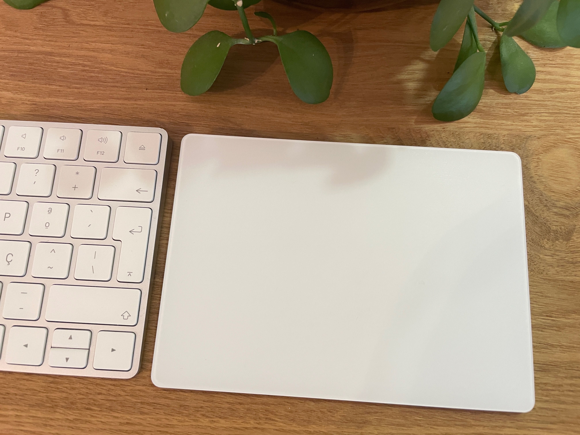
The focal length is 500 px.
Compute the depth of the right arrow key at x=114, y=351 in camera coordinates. About 21.9 centimeters.
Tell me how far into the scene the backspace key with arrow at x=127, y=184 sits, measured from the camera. About 23.2 centimeters.
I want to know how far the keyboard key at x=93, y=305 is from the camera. About 22.1 centimeters.
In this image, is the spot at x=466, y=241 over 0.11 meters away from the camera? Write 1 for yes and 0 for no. 1
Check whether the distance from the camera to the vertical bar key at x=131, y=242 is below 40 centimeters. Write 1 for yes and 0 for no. 1
